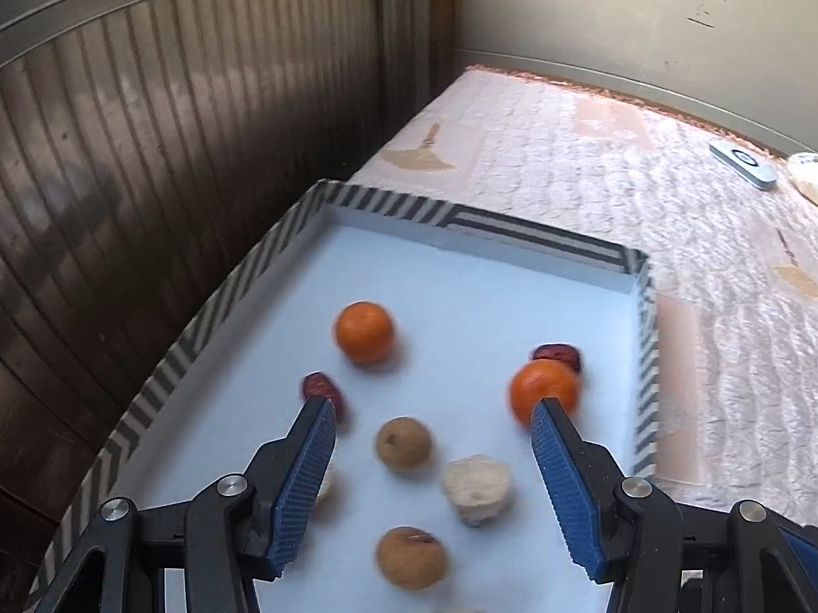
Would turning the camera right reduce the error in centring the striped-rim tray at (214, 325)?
no
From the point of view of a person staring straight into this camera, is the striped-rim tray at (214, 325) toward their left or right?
right
